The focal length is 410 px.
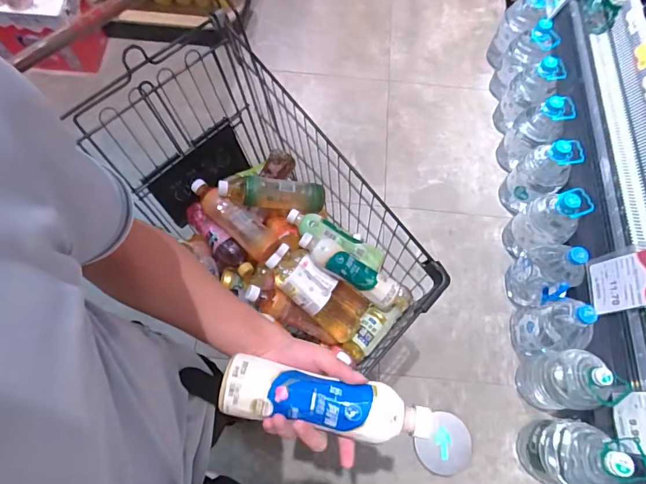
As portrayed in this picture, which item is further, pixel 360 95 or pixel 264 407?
pixel 360 95

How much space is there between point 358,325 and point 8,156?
740 millimetres

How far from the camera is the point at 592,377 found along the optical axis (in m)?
1.100

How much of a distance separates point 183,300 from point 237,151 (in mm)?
604

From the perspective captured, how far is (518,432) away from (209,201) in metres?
1.252

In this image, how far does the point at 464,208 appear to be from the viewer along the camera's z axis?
5.432 feet

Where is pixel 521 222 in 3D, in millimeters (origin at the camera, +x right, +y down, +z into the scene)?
(733, -74, 1529)

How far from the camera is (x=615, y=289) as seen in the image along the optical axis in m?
1.176

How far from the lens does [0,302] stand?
0.180 metres

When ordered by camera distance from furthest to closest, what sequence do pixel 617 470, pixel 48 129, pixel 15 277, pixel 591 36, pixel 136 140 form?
pixel 591 36, pixel 617 470, pixel 136 140, pixel 48 129, pixel 15 277

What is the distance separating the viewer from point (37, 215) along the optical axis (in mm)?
195

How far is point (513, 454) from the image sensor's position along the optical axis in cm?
134.7

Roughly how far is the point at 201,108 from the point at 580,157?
4.068 feet

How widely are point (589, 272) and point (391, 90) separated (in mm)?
1134

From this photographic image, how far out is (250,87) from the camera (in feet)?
3.052

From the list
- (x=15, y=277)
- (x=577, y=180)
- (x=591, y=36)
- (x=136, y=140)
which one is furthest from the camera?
(x=591, y=36)

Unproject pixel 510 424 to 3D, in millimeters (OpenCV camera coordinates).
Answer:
(627, 610, 1387)

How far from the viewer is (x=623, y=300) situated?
1.146 m

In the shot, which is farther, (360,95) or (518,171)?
(360,95)

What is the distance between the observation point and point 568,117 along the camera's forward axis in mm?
1476

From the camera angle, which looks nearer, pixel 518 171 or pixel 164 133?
pixel 164 133

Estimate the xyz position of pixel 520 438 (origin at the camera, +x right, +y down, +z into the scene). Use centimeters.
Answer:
(64.8, 64.4, 135.6)

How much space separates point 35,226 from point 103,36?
2112mm
